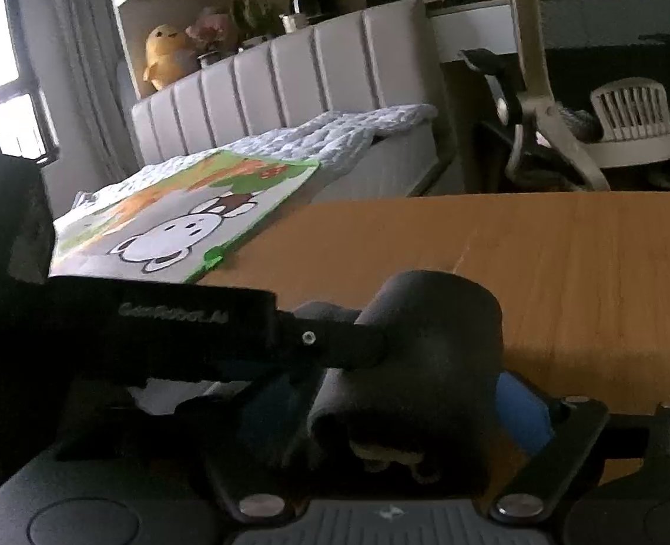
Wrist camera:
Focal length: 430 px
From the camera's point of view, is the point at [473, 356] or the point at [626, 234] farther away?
The point at [626, 234].
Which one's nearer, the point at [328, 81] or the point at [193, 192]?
The point at [193, 192].
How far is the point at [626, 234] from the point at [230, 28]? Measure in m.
1.942 m.
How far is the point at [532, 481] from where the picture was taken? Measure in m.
0.059 m.
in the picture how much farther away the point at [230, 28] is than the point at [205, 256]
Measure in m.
1.260 m.
